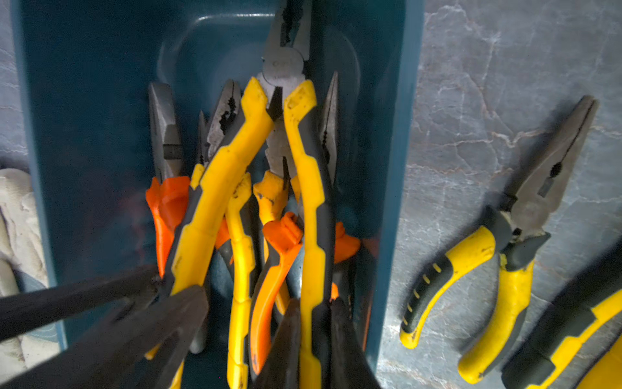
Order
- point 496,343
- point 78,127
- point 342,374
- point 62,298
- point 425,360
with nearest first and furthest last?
point 342,374 → point 62,298 → point 78,127 → point 496,343 → point 425,360

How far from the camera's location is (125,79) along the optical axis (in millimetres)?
124

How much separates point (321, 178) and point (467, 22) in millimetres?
119

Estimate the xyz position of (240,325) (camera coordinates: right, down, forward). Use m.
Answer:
(-0.042, 0.074, 0.128)

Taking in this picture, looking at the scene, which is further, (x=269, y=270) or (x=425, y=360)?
(x=425, y=360)

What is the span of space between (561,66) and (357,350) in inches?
6.53

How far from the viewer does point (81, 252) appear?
0.379 feet

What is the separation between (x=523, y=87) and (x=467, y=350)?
0.157 m

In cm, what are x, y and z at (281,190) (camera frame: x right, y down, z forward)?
(-1.8, 0.1, 12.7)

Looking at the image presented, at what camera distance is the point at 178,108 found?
0.480ft

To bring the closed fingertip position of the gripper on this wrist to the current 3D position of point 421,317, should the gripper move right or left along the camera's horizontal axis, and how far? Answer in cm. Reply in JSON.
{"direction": "right", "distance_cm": 6.6}

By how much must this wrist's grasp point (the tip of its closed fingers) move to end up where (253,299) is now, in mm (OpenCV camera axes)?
(-33, 7, 27)

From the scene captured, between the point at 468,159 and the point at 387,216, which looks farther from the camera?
the point at 468,159

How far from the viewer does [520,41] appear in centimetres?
11.6

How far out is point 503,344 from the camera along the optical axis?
0.127 meters

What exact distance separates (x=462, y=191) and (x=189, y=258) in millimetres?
153

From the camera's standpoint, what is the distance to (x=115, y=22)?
0.114 meters

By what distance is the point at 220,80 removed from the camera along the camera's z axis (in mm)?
141

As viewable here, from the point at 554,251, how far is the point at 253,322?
0.179 m

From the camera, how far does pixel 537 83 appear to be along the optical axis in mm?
118

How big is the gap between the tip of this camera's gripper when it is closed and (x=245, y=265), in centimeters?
5.2

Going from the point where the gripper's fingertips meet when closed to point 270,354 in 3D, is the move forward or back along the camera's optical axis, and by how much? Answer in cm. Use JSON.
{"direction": "back", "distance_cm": 3.1}

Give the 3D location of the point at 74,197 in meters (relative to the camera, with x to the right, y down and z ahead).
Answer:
(-0.120, 0.004, 0.110)

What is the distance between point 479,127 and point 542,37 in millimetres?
49

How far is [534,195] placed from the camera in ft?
0.382

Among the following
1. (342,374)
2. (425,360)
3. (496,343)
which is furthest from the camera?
(425,360)

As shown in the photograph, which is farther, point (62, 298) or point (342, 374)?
point (62, 298)
